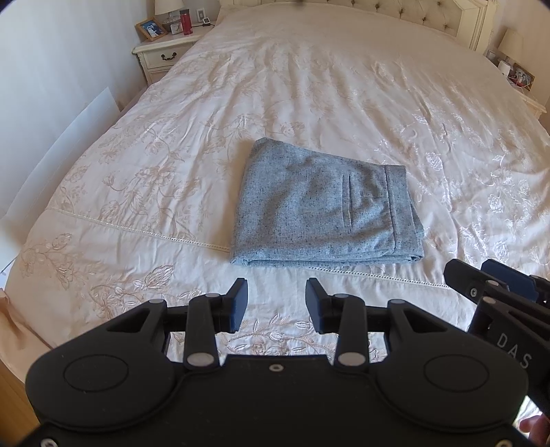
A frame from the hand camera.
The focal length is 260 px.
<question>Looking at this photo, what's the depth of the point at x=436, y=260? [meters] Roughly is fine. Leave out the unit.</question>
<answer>0.38</answer>
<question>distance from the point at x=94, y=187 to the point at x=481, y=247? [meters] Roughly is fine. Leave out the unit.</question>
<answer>0.84</answer>
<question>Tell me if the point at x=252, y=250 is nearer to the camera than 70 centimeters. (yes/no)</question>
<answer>yes</answer>
